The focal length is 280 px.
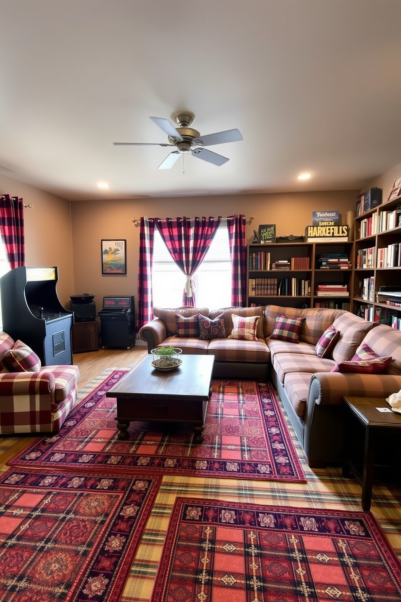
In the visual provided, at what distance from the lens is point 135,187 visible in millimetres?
4164

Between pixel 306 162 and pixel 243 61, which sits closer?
pixel 243 61

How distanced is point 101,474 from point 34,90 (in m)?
2.67

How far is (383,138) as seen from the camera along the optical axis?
8.54 feet

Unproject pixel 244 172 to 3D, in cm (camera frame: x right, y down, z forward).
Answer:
(57, -164, 352)

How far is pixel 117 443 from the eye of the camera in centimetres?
221

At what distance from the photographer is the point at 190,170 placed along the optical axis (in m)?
3.43

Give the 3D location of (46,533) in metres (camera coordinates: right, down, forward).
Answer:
(-0.80, 1.21, 1.44)

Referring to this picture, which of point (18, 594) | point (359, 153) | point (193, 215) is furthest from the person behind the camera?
point (193, 215)

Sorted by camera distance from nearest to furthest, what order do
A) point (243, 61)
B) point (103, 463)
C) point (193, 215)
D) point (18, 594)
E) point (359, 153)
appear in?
point (18, 594)
point (243, 61)
point (103, 463)
point (359, 153)
point (193, 215)

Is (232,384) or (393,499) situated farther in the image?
(232,384)

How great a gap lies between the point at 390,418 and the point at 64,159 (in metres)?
3.71

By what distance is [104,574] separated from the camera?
1.23 m

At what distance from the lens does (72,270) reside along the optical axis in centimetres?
508

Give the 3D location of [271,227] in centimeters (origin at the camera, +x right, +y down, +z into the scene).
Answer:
(112, -116, 434)

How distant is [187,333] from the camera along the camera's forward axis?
3.89 meters

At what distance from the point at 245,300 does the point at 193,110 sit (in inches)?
117

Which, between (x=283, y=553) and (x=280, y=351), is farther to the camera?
(x=280, y=351)

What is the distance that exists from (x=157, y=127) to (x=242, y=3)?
48.2 inches

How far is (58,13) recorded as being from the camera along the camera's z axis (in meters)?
1.33

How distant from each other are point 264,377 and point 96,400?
1954mm

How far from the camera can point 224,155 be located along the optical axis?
2957 mm

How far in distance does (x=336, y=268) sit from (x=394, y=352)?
2.42 m
